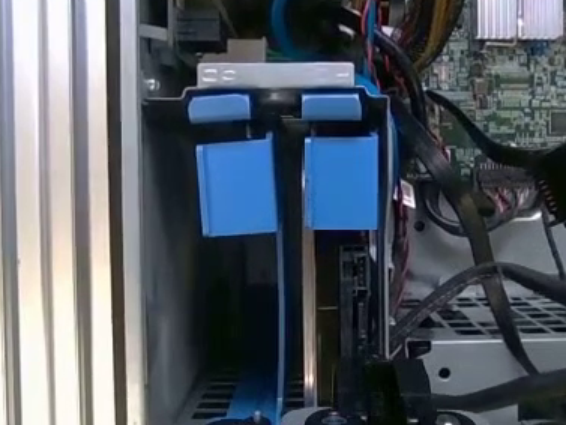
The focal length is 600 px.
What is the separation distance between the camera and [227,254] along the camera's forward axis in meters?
0.288

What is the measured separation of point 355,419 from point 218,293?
0.166m

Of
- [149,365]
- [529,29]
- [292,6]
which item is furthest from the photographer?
[529,29]

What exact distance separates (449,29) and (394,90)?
3.4 centimetres

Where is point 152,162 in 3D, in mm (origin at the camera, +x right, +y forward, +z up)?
(-37, 172, 14)

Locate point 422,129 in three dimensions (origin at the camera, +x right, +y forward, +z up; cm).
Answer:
(4.9, 20.6, 2.9)

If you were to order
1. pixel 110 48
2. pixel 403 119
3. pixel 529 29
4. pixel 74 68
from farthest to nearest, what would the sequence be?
1. pixel 74 68
2. pixel 529 29
3. pixel 403 119
4. pixel 110 48

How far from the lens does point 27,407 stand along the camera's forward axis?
337mm

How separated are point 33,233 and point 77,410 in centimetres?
10.0

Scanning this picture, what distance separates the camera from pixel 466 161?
297 millimetres

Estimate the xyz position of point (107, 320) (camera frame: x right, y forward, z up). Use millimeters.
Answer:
(-95, 332, -59)

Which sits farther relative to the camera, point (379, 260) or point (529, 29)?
point (529, 29)

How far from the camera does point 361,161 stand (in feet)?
0.545

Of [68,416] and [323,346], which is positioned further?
[68,416]

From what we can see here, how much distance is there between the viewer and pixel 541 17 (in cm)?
28.5

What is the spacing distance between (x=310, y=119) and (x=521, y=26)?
177mm

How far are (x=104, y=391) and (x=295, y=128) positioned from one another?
225 mm

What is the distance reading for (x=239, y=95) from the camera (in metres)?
0.165

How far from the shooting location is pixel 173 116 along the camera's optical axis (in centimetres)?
17.4

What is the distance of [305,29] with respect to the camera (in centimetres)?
24.2

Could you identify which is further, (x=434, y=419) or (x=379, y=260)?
(x=379, y=260)

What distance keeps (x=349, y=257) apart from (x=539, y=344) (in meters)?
0.101

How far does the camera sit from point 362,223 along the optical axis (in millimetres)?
167
